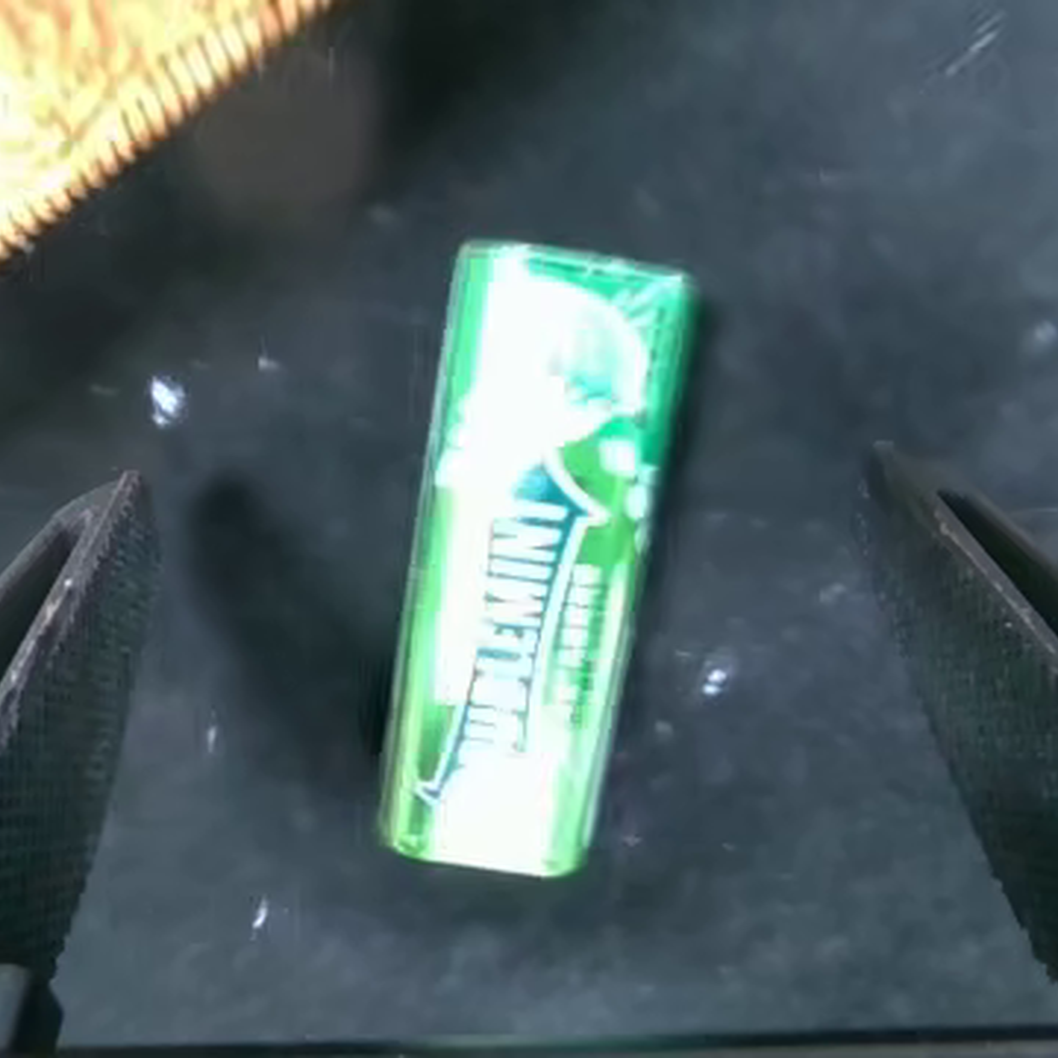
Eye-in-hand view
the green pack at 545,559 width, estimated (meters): 0.030
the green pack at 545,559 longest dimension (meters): 0.080
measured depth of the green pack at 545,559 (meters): 0.120
